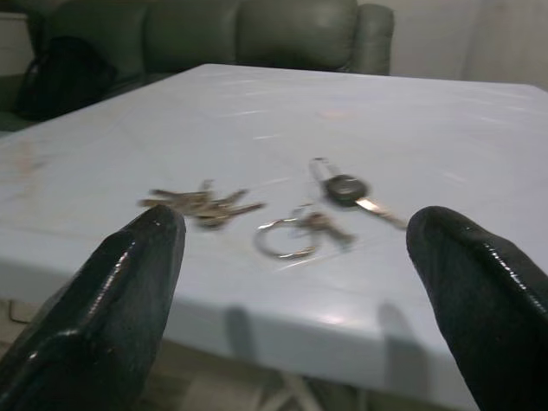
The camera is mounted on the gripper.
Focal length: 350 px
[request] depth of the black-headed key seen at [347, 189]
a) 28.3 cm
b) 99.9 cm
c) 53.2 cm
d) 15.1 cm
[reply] a
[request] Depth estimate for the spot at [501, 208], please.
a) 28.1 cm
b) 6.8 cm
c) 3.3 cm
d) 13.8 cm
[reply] a
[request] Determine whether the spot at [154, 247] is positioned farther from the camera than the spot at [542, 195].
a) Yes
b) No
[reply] b
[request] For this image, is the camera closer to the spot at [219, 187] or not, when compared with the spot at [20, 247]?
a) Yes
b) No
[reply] b
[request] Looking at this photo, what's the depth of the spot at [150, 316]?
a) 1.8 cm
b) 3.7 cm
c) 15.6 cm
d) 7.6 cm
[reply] d
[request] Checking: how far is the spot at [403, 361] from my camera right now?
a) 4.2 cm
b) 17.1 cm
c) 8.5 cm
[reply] b
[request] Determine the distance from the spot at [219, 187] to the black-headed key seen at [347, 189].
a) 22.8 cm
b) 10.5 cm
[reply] b
